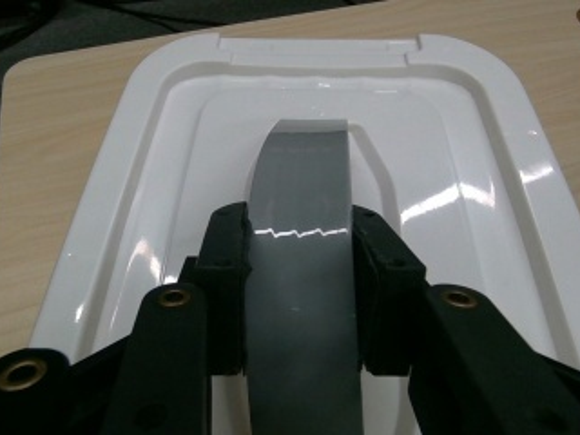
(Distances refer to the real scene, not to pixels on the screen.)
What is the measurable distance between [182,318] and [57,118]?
0.29 meters

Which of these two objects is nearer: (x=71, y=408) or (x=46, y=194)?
(x=71, y=408)

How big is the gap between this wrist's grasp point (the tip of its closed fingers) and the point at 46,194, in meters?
0.22

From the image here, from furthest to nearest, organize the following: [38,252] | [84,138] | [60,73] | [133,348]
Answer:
[60,73] > [84,138] > [38,252] > [133,348]

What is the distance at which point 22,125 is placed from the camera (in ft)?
0.92

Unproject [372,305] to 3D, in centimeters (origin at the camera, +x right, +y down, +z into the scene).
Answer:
(1.6, 1.7, 7.9)

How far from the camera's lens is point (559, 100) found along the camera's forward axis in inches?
13.29

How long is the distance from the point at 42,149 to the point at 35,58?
10.9 cm

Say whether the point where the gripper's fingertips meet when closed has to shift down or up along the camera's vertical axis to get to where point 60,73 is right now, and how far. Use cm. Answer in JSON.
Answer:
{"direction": "up", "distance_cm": 12.8}

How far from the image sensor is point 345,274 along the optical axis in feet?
0.29

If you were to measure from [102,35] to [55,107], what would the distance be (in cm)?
125.2

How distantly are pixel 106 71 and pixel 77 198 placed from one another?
5.08 inches

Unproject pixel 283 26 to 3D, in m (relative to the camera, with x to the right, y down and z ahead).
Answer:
(-0.007, -0.179, 0.365)

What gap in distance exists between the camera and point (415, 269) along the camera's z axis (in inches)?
3.00

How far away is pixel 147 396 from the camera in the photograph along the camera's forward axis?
0.05 metres

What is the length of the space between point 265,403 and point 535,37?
0.43 m

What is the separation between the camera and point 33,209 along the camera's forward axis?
9.72 inches

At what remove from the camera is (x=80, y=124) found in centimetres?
28.7

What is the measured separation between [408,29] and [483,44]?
2.65 inches

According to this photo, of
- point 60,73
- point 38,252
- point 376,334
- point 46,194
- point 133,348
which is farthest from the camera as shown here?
point 60,73

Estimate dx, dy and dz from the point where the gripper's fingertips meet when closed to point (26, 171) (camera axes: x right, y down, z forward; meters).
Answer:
(-0.187, -0.039, 0.148)

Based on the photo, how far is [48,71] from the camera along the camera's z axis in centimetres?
31.4

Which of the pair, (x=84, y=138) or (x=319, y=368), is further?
(x=84, y=138)

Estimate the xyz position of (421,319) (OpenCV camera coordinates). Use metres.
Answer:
(0.024, 0.019, 0.074)

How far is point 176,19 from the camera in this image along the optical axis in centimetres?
138.5

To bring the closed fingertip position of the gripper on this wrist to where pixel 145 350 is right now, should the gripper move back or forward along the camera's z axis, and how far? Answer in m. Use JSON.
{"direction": "back", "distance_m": 0.056}

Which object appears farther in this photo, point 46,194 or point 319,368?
point 46,194
